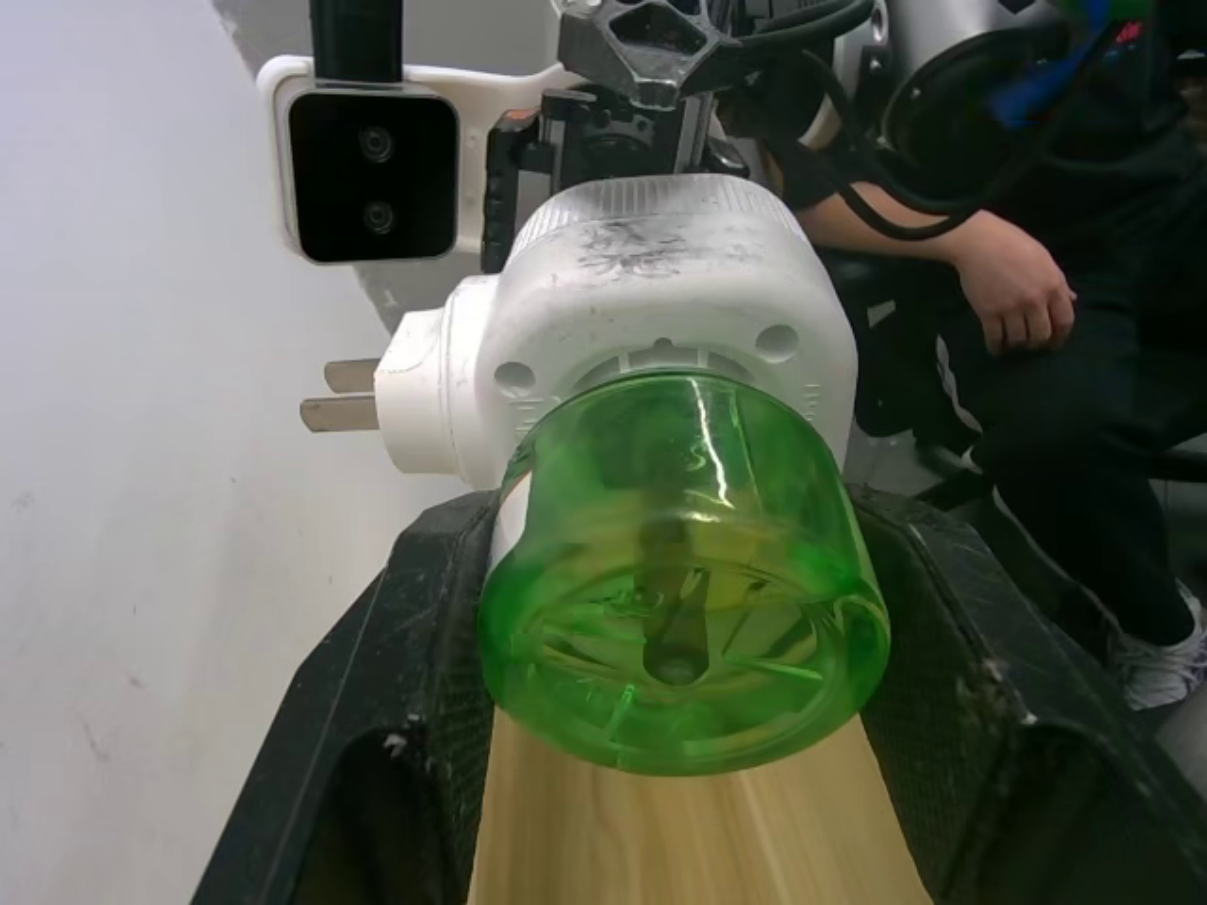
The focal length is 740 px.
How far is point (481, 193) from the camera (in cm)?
19.0
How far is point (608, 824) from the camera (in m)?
0.368
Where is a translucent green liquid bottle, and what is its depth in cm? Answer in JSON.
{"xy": [685, 623], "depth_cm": 7.2}
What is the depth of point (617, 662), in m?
0.075
